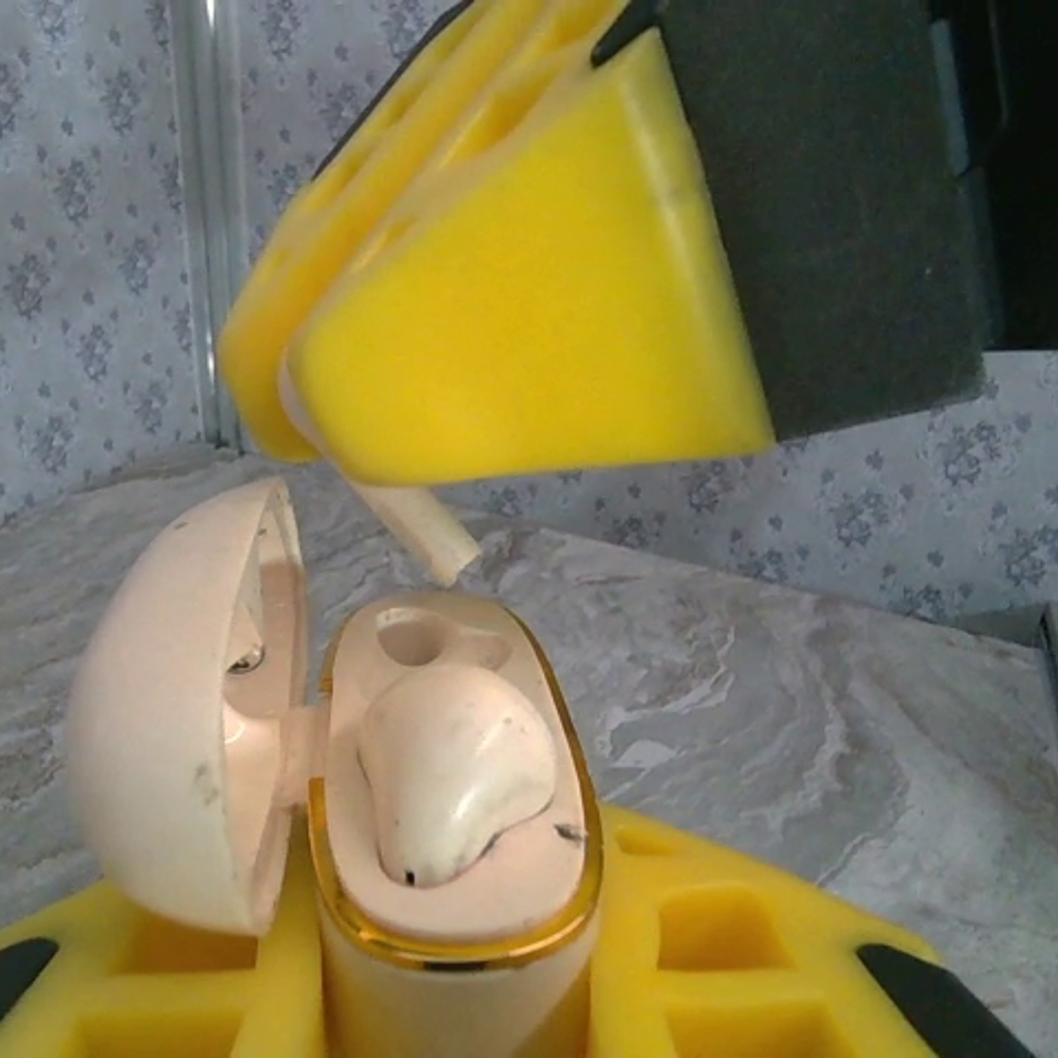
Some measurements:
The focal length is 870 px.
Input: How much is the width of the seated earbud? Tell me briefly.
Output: 0.014 metres, roughly.
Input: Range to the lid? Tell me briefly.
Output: Somewhere near 0.052 metres.
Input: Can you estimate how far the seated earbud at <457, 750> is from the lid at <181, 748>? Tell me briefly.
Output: 0.019 metres
